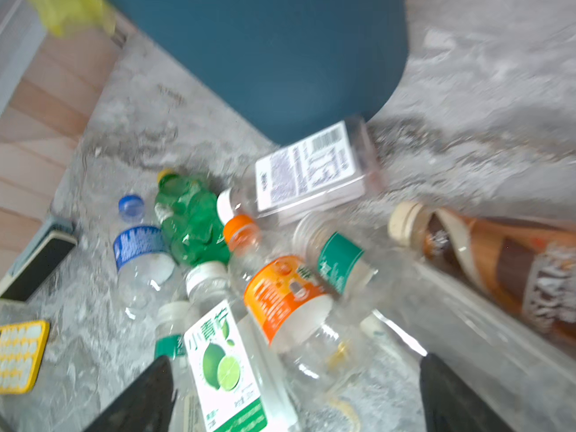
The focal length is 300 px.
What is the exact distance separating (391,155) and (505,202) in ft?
0.314

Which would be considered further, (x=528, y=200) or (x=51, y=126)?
(x=51, y=126)

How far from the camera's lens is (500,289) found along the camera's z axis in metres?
0.167

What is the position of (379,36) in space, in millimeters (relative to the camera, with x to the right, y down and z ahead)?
(73, -136, 230)

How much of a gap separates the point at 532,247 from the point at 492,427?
0.405 ft

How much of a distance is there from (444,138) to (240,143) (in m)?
0.233

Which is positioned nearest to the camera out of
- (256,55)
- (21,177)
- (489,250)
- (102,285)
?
(489,250)

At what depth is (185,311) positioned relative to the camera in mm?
284

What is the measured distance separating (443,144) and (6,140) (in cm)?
78.2

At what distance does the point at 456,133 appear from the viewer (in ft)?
0.804

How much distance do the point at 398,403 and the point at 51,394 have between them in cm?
43.6

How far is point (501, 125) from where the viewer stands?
0.752 ft

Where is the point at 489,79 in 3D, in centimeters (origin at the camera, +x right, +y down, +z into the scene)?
(17.2, -11.0, 24.5)

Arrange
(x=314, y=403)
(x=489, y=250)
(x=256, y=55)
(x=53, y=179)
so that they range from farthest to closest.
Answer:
(x=53, y=179), (x=314, y=403), (x=256, y=55), (x=489, y=250)

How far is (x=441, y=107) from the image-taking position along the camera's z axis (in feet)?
0.849

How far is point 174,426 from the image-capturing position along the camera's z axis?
25.8 cm

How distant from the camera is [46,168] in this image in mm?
661

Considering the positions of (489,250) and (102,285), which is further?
(102,285)

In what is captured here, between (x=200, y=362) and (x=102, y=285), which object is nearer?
(x=200, y=362)

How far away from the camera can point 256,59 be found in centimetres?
20.7

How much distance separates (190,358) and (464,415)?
0.751ft

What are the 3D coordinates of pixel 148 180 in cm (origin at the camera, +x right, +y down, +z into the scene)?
(-20.8, -5.2, 45.2)

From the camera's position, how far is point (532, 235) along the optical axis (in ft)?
0.515
